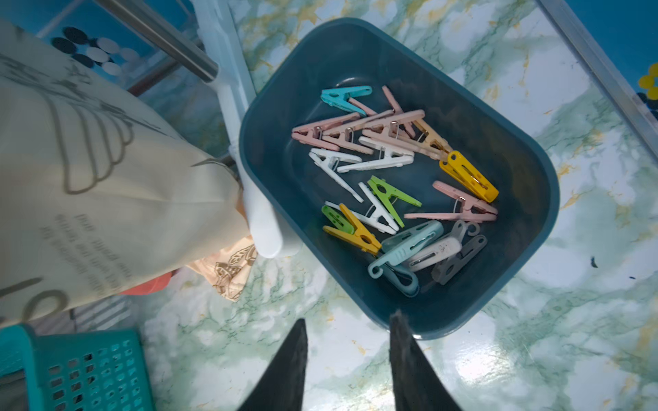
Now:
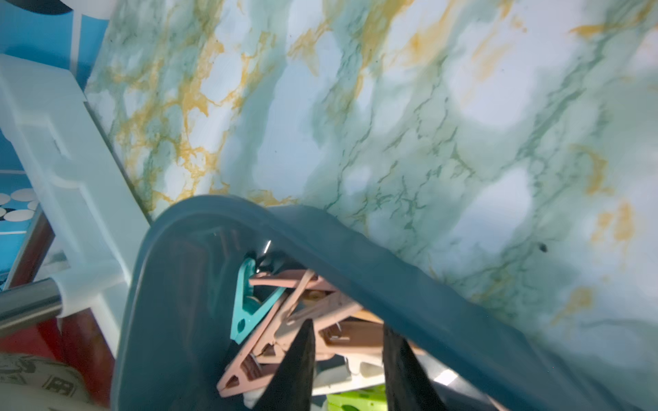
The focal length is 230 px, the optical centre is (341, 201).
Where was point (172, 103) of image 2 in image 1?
[293, 15]
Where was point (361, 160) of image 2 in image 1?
hidden
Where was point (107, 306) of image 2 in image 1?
[233, 92]
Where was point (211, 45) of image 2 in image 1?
out of view
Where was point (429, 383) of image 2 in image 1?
on the gripper
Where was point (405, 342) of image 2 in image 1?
on the gripper
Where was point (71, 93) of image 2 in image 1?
out of view
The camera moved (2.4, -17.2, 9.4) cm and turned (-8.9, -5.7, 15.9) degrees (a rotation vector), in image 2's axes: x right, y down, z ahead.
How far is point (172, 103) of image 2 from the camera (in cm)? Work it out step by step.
Match in image 1: (293, 15)
Lens distortion: small, but non-square pixels can throw off triangulation
Depth ≈ 16.6 cm
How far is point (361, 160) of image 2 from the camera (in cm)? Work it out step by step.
Match in image 1: hidden, so can't triangulate
Depth ≈ 12.0 cm
